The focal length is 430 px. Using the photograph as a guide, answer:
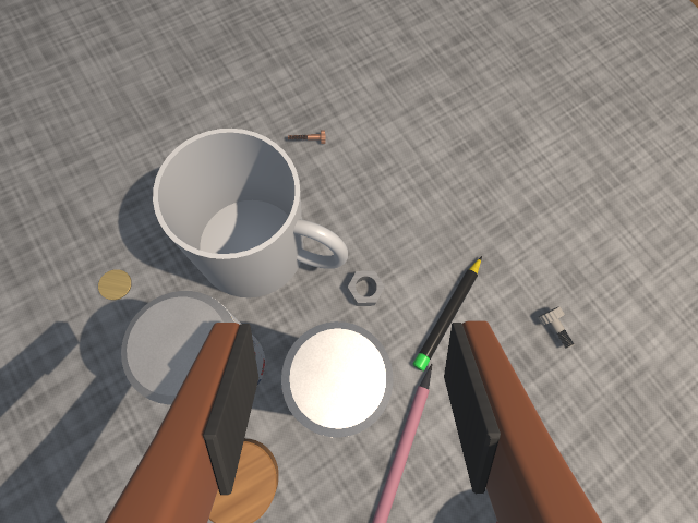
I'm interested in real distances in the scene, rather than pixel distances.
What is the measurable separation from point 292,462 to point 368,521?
6.6 cm

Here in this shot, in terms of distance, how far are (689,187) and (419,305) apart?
0.290 m

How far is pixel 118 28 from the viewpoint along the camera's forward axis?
0.409 meters

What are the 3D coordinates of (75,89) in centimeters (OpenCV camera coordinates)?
(-24.5, -15.4, 38.5)

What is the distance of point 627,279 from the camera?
0.373 m

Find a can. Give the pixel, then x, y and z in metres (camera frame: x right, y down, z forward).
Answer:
(337,379), at (-0.005, 0.055, 0.199)

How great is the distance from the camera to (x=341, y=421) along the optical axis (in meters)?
0.194

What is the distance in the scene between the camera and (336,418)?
194mm

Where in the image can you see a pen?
(402, 450)

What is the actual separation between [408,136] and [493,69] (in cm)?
12.2

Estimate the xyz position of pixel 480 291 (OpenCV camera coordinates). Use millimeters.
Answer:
(110, 25, 359)

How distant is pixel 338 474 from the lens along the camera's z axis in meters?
0.309

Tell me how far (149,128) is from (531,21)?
0.399 m

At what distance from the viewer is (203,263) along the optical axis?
0.261 metres

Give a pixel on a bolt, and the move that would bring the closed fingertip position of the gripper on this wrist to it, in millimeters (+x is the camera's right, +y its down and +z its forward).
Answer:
[556, 325], offset (165, 33, 257)

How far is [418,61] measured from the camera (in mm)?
425

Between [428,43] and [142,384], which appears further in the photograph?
[428,43]

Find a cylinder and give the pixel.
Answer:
[249, 486]

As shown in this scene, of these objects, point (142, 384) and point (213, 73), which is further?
point (213, 73)

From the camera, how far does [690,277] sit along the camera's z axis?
379 mm

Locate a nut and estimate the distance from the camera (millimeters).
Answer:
(370, 278), 344 millimeters

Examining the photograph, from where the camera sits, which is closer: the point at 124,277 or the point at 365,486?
the point at 365,486

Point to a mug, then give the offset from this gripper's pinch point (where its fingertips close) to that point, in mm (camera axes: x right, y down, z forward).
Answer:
(239, 211), offset (-92, -59, 274)
